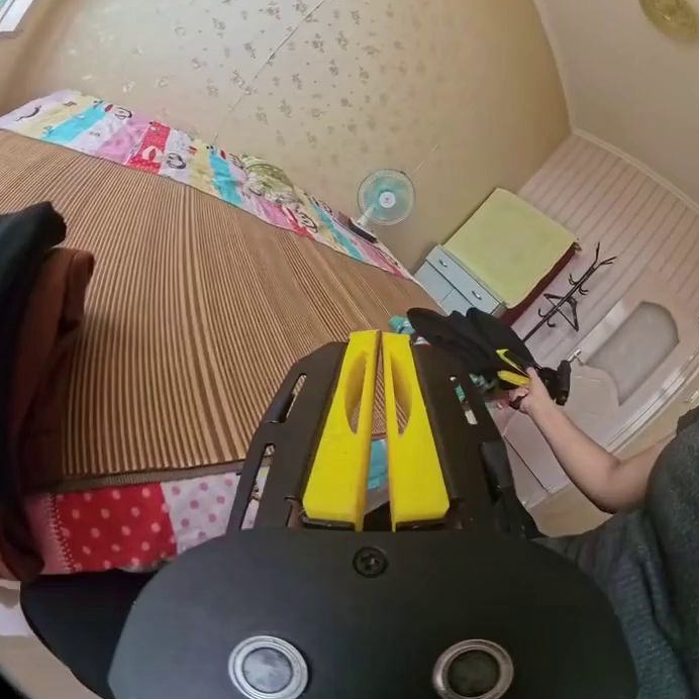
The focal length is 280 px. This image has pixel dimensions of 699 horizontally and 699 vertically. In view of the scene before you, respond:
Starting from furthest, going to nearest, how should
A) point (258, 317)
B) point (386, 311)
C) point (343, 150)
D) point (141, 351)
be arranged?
point (343, 150), point (386, 311), point (258, 317), point (141, 351)

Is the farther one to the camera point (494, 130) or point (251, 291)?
point (494, 130)

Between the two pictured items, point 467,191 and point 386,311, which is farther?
point 467,191

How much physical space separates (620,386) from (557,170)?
2521 millimetres

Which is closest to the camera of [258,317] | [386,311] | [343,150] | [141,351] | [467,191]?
[141,351]

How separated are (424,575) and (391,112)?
2.262m

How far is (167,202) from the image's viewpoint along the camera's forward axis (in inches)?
25.18

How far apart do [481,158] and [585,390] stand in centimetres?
249.1

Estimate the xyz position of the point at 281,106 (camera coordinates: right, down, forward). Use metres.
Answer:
(-0.444, -1.407, 1.277)

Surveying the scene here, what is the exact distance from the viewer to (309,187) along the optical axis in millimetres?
1770

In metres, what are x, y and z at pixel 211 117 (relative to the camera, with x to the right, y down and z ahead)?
(-0.811, -1.264, 1.163)

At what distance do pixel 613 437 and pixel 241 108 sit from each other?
13.082 feet

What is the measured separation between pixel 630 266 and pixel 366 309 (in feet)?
9.545

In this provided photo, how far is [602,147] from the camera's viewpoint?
1.900 meters

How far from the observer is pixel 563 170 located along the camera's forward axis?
7.421 ft

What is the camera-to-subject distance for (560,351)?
7.595ft

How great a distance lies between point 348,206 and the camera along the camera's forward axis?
79.24 inches

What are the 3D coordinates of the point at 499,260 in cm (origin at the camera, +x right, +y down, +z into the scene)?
(144.7, -87.0, 242.3)

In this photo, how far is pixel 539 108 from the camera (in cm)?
180.4

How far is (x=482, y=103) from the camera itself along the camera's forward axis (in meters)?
1.649

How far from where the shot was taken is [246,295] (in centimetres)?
59.4

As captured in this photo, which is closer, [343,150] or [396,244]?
[343,150]

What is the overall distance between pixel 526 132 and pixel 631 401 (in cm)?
293.9
